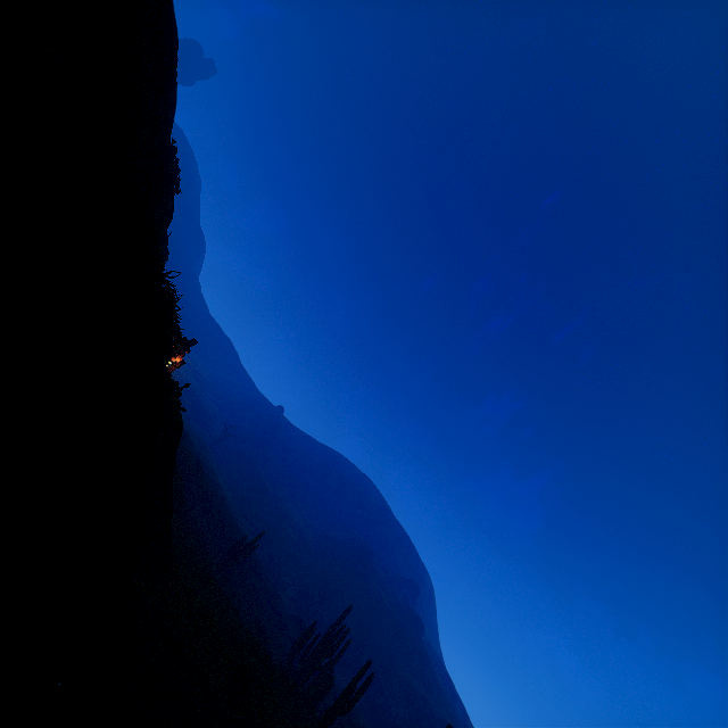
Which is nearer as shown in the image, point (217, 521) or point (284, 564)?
point (217, 521)

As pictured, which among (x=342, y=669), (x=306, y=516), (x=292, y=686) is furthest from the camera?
(x=306, y=516)

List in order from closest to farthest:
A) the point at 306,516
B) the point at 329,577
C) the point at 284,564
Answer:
the point at 284,564 → the point at 329,577 → the point at 306,516

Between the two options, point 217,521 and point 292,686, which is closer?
point 292,686

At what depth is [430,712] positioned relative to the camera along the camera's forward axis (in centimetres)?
4778

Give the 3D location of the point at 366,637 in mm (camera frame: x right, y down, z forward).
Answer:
(413, 39692, 52812)

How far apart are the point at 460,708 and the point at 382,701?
104ft

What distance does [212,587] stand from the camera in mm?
19406

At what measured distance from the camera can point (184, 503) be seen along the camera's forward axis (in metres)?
22.8

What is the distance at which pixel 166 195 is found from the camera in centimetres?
1295

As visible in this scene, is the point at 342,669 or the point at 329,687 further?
the point at 342,669

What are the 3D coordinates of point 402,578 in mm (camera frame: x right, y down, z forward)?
(8166, 45947, 78000)

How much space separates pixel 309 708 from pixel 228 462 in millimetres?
54089

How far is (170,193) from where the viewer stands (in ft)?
43.4

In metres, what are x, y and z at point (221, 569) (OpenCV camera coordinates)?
(-10.96, 15.76, 27.94)

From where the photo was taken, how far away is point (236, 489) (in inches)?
2484

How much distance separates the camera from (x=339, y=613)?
53438 millimetres

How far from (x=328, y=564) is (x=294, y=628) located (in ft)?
87.9

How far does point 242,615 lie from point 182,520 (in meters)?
7.48

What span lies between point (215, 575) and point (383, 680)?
128ft

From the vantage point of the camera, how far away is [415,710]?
45.7 m

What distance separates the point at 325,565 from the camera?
62.2 metres

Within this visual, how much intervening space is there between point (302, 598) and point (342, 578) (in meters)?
11.1
